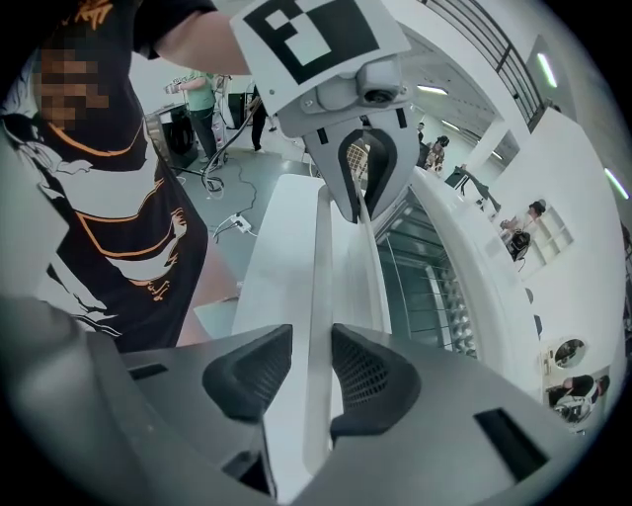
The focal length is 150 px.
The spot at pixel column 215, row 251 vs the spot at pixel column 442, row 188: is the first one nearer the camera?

no

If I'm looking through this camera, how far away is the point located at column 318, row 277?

about 12.1 cm

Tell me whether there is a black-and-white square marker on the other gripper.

Yes, a black-and-white square marker is on the top of the other gripper.

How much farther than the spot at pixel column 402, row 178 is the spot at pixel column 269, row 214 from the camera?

about 32.0 cm

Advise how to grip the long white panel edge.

Line the jaws up on both sides of the thin edge and close them gently so the white surface isn't scratched.

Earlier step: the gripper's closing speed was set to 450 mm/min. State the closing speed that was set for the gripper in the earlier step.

The gripper's closing speed was set to 450 mm/min.

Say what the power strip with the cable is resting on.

The power strip is resting on the floor.

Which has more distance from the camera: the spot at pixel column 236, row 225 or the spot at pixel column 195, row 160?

the spot at pixel column 195, row 160

